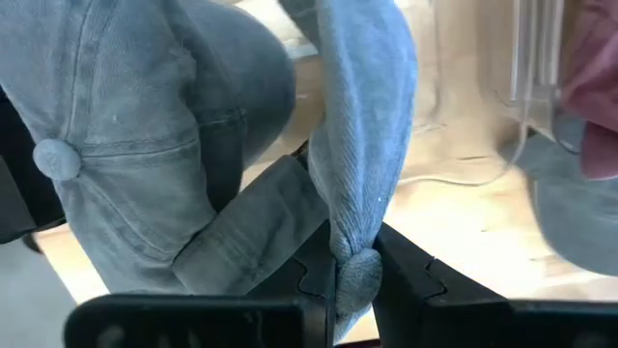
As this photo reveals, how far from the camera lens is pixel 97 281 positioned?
347 millimetres

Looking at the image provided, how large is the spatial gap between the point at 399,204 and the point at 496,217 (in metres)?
0.114

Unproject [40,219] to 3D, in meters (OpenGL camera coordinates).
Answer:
(-0.138, -0.022, -0.157)

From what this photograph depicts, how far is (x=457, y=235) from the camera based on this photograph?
13.89 inches

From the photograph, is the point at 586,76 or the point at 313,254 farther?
the point at 586,76

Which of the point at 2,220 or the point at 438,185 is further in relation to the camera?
the point at 438,185

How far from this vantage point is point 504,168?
1.057ft

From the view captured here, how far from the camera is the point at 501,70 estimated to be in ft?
0.925

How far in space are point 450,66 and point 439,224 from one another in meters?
0.167

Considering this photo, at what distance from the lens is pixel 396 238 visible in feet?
0.280

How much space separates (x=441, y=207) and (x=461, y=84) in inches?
5.06

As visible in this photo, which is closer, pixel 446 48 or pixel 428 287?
pixel 428 287

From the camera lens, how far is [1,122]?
140mm

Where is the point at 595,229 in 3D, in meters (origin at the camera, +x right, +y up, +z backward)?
(0.290, -0.054, -0.316)

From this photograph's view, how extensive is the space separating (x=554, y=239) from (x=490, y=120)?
0.164m

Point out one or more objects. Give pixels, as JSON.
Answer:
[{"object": "blue-grey denim hat", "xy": [183, 145]}]

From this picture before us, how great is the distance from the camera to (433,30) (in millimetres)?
268

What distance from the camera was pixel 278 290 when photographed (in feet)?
0.191
